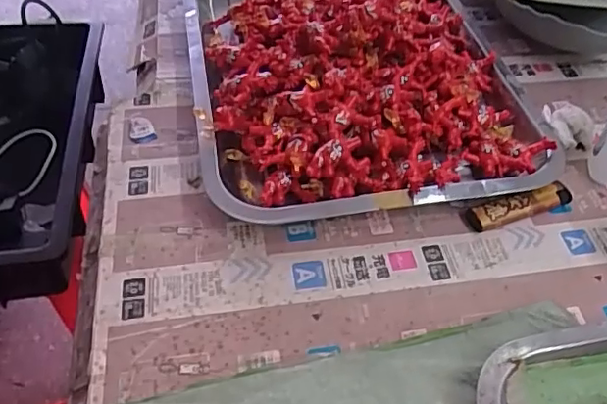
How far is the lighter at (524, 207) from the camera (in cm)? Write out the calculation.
Edge pixels: (465, 223), (568, 188)
Physical size ≈ 7.7 cm
Size in pixels = √((568 - 465)² + (223 - 188)²) = 109 px
Focal length ≈ 590 px
Distance from the camera = focal length · physical size / size in pixels = 590 · 7.7 / 109 = 41.7 cm
